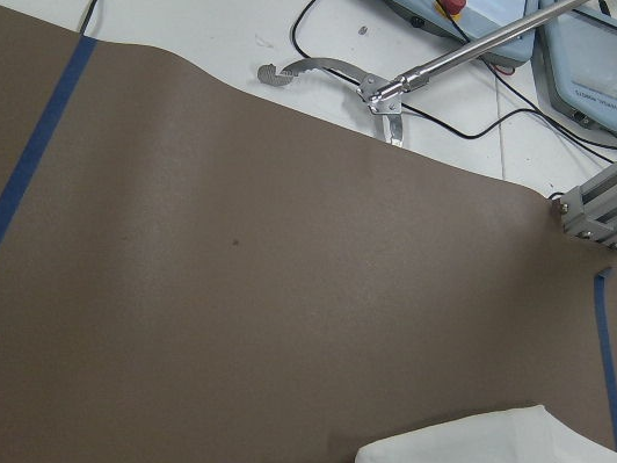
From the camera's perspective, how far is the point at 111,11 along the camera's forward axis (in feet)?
1.656

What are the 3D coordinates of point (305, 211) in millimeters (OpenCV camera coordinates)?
(-2, -13, 347)

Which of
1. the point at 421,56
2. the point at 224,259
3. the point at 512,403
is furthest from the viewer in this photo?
the point at 421,56

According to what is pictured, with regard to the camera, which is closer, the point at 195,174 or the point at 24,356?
the point at 24,356

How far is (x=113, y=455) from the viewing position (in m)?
0.247

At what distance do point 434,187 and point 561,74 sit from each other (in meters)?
0.402

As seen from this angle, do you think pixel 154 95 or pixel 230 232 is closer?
pixel 230 232

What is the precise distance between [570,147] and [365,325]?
0.474 metres

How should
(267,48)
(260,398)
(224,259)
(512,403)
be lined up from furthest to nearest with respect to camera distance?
(267,48)
(512,403)
(224,259)
(260,398)

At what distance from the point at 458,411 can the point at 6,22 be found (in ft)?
1.185

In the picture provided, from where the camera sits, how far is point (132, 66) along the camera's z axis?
34.8 cm

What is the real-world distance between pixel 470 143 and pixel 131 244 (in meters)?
0.428

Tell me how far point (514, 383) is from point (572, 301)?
9.4 cm

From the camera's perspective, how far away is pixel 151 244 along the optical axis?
11.82 inches

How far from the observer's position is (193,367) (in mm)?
277

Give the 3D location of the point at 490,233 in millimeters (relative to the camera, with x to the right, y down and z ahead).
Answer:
(134, 2, 396)

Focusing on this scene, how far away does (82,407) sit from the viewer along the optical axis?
0.252 meters

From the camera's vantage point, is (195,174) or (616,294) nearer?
(195,174)

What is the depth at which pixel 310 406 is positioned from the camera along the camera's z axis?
0.949ft

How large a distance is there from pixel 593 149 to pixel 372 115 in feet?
1.037

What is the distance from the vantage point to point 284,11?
0.591 metres

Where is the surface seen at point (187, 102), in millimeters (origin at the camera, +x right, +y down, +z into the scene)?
(-79, -84, 353)

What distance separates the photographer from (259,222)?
331 millimetres
